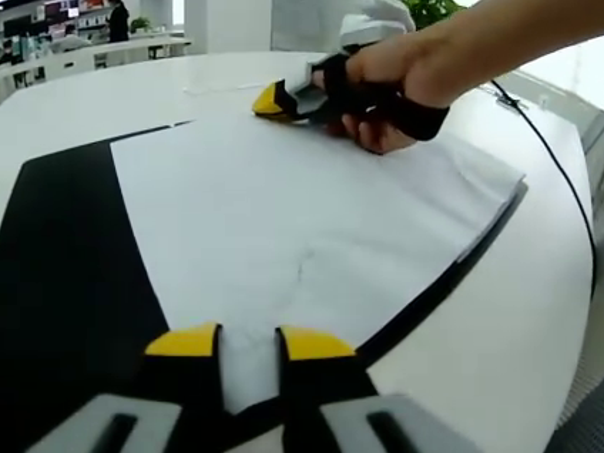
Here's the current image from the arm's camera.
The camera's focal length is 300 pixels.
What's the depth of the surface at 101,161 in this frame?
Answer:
~232 mm
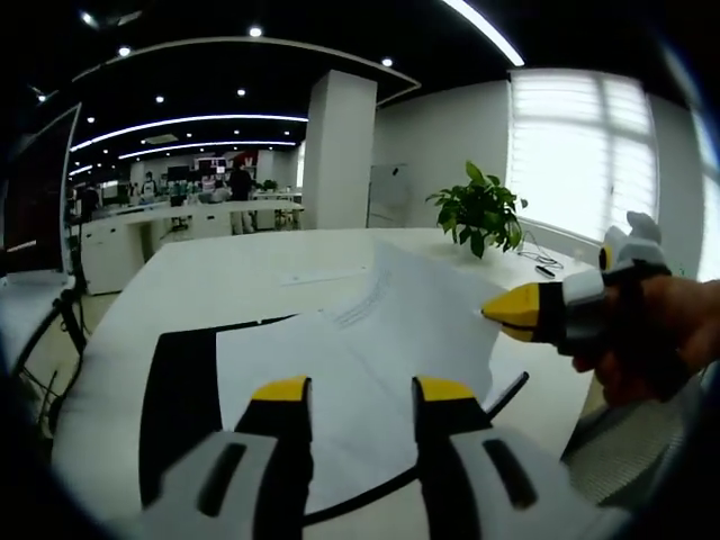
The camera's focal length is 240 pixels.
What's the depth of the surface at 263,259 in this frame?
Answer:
~678 mm
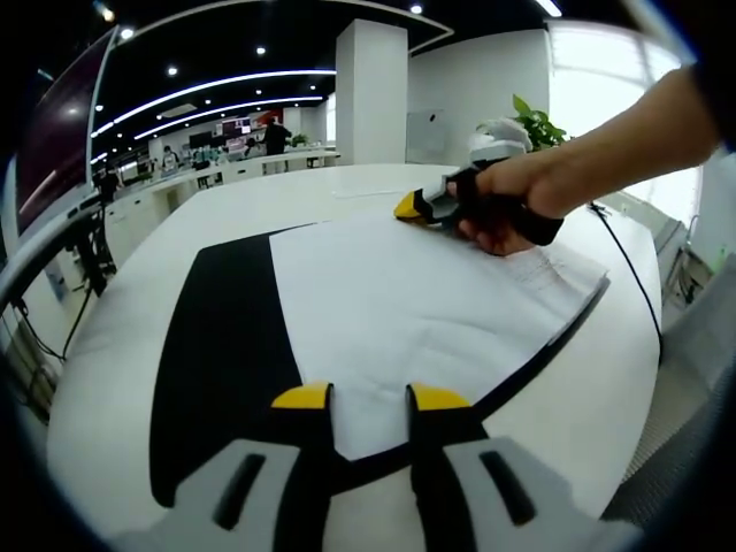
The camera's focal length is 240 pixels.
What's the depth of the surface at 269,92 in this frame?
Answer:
~4650 mm
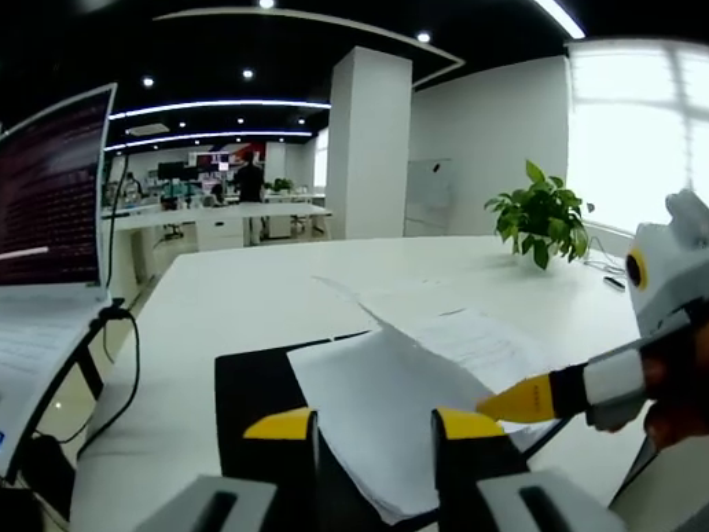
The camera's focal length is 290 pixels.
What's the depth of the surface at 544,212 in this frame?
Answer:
~814 mm
